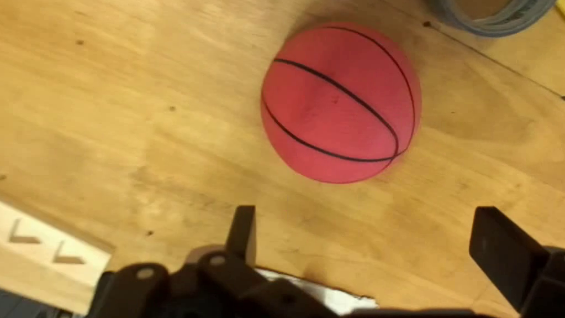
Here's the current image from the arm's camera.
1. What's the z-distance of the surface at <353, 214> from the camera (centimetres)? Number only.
40.9
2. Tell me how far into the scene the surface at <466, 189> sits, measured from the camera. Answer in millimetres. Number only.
393
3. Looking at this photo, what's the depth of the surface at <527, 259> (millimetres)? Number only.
125
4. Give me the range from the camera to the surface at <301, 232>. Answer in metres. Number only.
0.419
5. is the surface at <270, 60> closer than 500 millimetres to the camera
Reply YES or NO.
YES.
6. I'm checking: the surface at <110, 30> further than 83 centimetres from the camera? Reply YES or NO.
NO.
